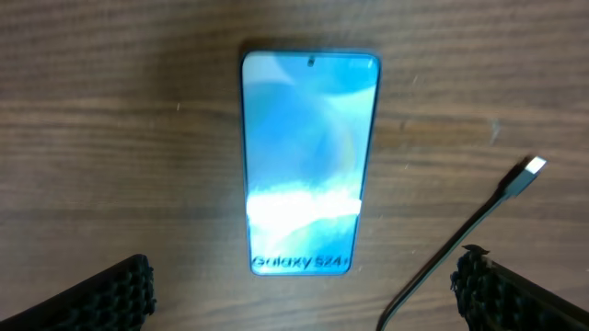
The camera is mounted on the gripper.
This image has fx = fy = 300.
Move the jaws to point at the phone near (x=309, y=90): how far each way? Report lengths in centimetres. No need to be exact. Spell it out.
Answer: one centimetre right, four centimetres up
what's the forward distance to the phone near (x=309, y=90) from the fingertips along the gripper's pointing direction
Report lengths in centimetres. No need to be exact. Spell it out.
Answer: nine centimetres
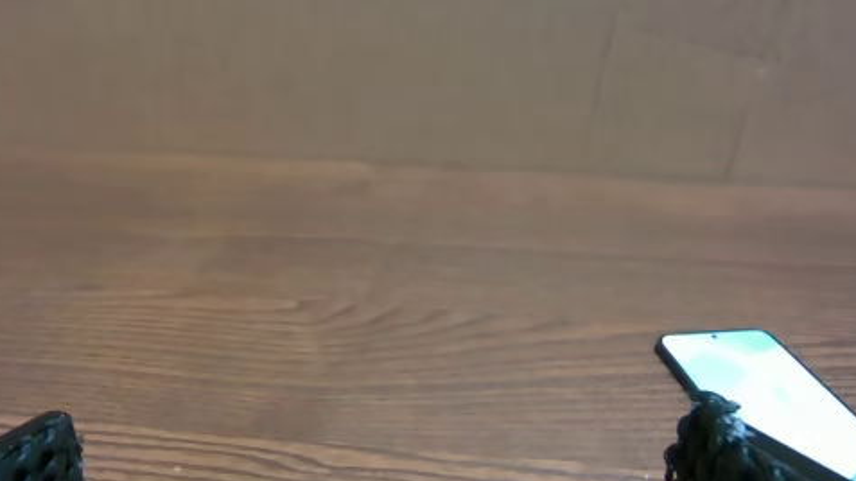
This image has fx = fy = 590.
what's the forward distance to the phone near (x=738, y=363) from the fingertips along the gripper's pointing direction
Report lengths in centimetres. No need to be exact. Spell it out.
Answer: twenty-one centimetres
